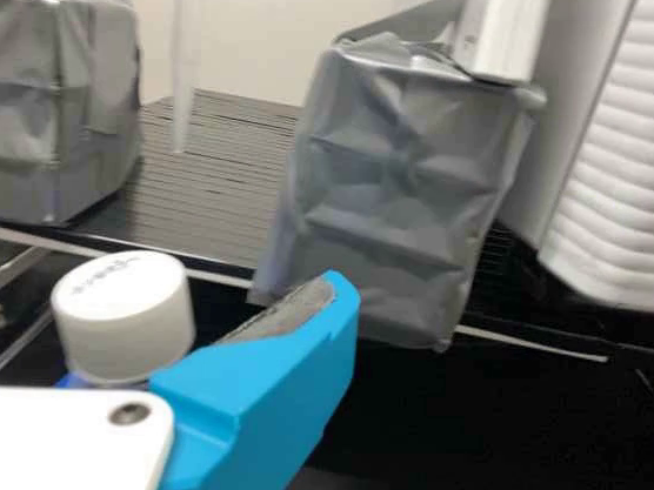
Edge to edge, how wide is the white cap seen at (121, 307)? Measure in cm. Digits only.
4.0

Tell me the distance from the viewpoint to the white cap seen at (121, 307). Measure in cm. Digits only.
15.1

